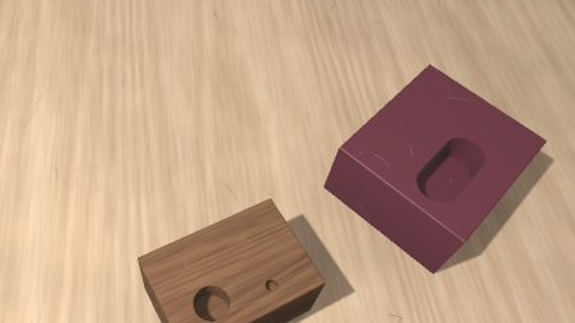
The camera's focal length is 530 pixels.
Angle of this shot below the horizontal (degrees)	54
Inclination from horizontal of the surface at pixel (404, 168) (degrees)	0
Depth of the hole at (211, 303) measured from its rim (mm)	10
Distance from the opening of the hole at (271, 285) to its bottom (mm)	3
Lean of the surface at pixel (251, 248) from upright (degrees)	90
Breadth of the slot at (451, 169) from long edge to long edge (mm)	19
